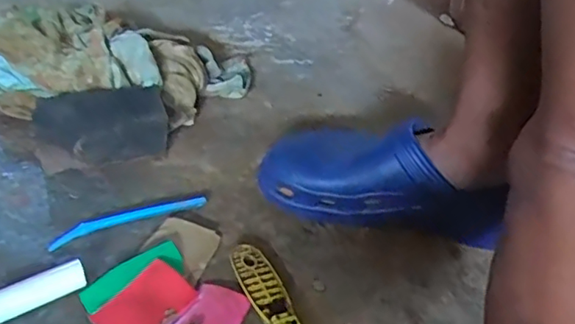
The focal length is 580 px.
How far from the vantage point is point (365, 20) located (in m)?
0.888

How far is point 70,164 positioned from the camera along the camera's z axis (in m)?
0.550

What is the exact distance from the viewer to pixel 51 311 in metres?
0.423

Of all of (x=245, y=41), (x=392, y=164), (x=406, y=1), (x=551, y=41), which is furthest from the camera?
(x=406, y=1)

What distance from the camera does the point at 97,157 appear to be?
0.548m

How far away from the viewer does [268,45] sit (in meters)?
0.782

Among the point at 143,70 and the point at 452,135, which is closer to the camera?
the point at 452,135

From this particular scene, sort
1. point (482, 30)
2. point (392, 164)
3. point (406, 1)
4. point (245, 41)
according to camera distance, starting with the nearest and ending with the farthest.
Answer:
point (482, 30) → point (392, 164) → point (245, 41) → point (406, 1)

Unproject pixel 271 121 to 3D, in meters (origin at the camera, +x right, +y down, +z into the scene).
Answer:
(-0.018, -0.046, 0.648)

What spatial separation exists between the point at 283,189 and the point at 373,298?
119 millimetres

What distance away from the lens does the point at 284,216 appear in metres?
0.530

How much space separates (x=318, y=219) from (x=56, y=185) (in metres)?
0.245

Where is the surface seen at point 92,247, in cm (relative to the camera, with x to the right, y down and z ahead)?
(-16.2, 7.1, 48.0)

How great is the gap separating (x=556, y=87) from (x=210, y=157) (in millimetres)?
362

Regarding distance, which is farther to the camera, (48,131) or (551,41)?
(48,131)

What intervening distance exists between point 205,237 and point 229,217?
0.119ft

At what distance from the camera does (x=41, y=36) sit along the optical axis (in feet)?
2.076

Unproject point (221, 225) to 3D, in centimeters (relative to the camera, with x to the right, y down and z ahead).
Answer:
(-5.8, 5.6, 51.3)

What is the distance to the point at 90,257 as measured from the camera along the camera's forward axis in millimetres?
466

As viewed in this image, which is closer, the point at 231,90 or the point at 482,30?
the point at 482,30

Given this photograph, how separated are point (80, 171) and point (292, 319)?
0.262 m

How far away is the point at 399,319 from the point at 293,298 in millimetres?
85

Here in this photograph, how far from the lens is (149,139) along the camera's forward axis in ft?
1.828
